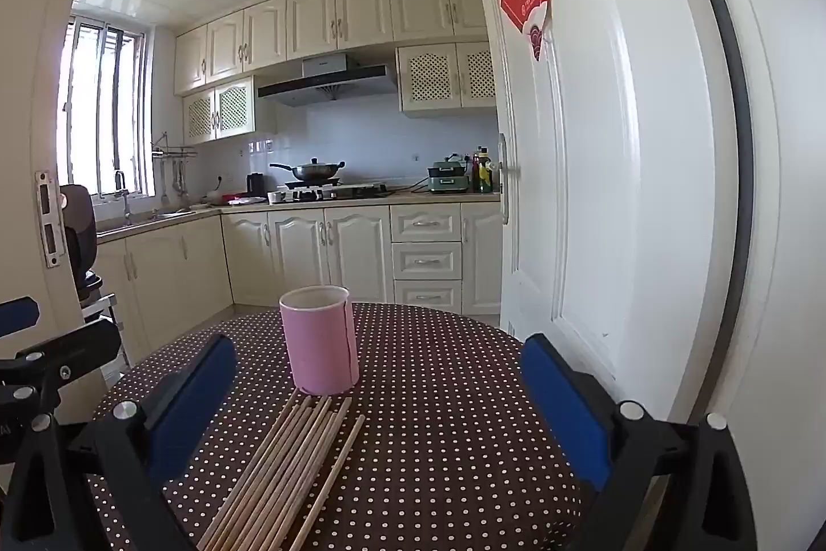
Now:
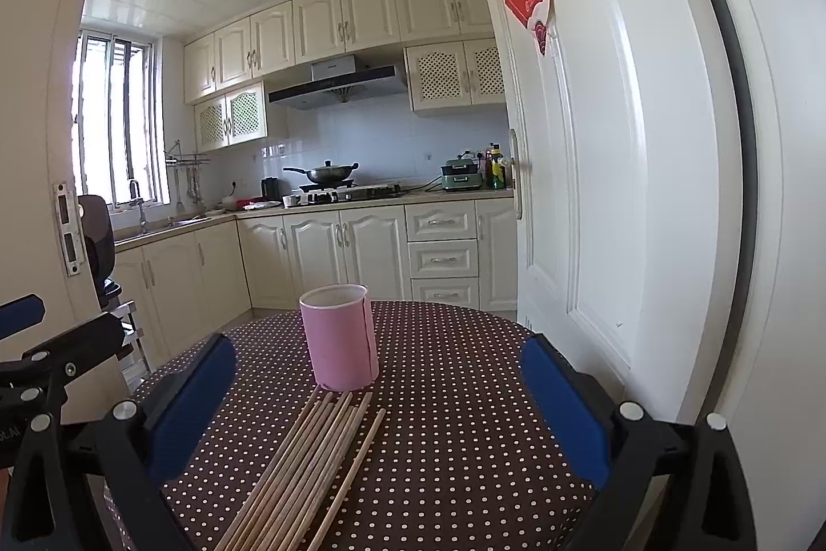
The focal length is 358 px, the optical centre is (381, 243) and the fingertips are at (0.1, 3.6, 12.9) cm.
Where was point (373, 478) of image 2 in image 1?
[352, 487]
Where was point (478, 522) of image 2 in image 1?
[460, 528]
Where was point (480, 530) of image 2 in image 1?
[462, 539]
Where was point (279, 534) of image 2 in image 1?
[254, 543]
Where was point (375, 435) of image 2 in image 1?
[353, 442]
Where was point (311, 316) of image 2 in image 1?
[290, 318]
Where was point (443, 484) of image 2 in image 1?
[423, 494]
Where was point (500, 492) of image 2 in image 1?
[483, 499]
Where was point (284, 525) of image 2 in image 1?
[260, 534]
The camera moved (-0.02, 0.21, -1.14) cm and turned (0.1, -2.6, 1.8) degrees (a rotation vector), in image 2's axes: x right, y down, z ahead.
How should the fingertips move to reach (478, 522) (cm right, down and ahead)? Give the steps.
Same point in image 1: (460, 528)
Lens distortion: too large to triangulate
Estimated depth ≈ 20.1 cm
Right of the camera ≈ 7.3 cm
Down from the camera ≈ 20.9 cm
Offset = (right, down, depth) - fingertips = (7.3, 20.9, 20.1) - (0.1, 3.6, 12.9) = (7.2, 17.3, 7.2) cm
Between the fingers? no
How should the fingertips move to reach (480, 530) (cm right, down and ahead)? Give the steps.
Same point in image 1: (462, 539)
Lens distortion: too large to triangulate
Estimated depth ≈ 19.3 cm
Right of the camera ≈ 7.3 cm
Down from the camera ≈ 21.1 cm
Offset = (right, down, depth) - fingertips = (7.3, 21.1, 19.3) - (0.1, 3.6, 12.9) = (7.2, 17.5, 6.4) cm
Between the fingers? no
